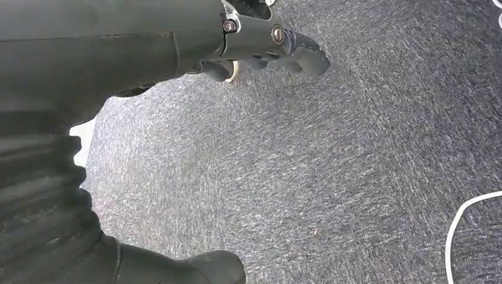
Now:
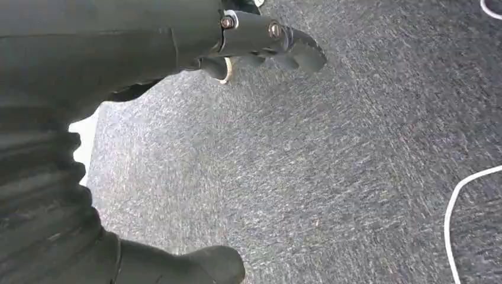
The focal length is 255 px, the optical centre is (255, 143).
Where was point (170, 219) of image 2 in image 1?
[167, 215]
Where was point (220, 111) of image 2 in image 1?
[224, 110]
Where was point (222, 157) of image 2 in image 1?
[223, 156]
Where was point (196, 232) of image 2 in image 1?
[192, 230]
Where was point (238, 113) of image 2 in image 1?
[242, 113]
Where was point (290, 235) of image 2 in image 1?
[287, 242]
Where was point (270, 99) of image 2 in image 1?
[275, 101]
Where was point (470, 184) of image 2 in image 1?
[475, 206]
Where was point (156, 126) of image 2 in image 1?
[158, 120]
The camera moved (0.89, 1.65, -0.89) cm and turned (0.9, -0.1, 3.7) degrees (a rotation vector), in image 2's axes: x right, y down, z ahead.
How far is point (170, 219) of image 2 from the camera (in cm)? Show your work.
Same point in image 1: (167, 215)
Lens distortion: small
Without the rotation = (167, 215) rotated by (-0.9, 0.1, -3.7) degrees = (172, 225)
Shift in y = 225 - 219 = 6 px, too small to triangulate
Depth ≈ 83.8 cm
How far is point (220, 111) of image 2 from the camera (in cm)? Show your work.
Same point in image 1: (224, 110)
Lens distortion: small
Without the rotation = (224, 110) rotated by (-0.9, 0.1, -3.7) degrees = (223, 116)
Shift in y = 116 - 111 = 5 px, too small to triangulate
Depth ≈ 83.2 cm
